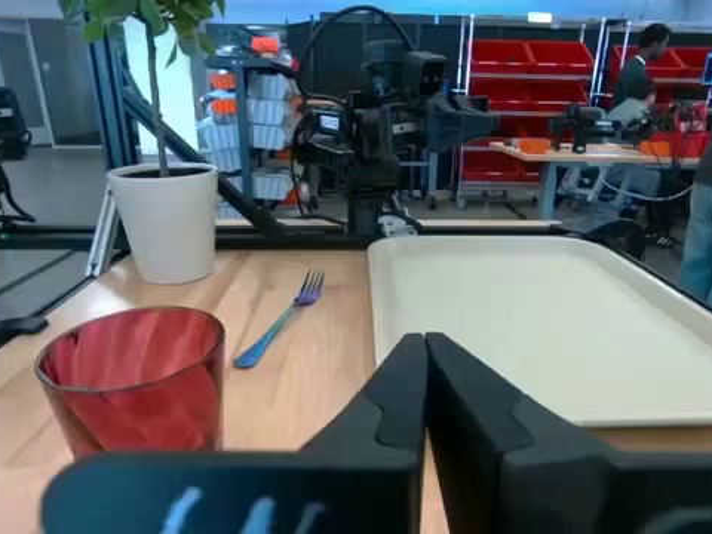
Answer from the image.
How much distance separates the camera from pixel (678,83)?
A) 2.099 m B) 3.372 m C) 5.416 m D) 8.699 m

B

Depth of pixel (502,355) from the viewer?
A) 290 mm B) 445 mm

B

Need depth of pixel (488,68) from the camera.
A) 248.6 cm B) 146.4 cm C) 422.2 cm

C

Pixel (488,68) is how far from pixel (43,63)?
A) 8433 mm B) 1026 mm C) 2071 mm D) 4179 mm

D

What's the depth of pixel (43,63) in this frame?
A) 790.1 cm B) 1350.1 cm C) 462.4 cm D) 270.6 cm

C

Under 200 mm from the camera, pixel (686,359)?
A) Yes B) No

B

